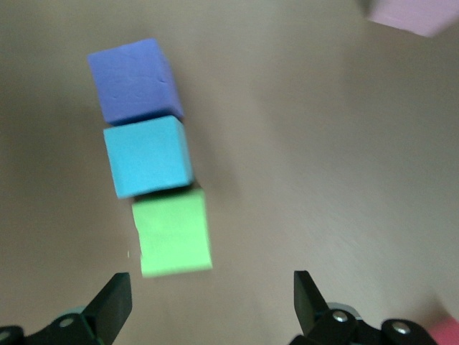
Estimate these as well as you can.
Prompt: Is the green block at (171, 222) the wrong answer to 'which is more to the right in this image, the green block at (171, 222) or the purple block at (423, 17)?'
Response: yes

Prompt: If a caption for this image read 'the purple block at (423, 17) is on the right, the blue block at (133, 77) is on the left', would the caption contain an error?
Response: no

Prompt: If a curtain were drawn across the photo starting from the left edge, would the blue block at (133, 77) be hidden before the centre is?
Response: yes

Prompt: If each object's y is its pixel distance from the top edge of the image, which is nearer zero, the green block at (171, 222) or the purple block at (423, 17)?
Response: the purple block

